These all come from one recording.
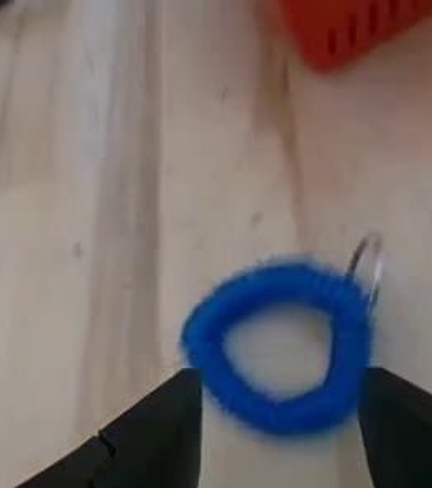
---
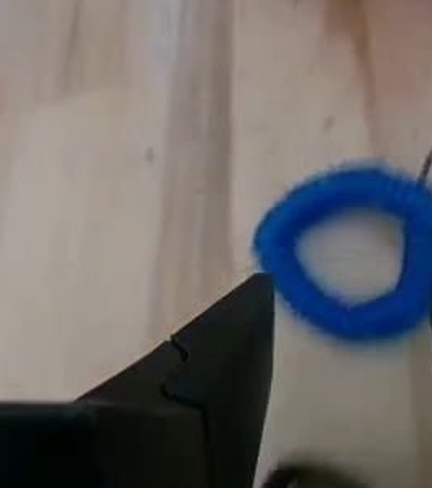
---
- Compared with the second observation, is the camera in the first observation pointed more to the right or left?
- right
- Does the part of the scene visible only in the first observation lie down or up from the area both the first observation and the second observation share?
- up
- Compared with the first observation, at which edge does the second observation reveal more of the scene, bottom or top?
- bottom
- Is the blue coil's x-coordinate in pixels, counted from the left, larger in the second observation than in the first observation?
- yes
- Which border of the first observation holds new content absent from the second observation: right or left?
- right
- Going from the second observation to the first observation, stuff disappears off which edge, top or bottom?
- bottom
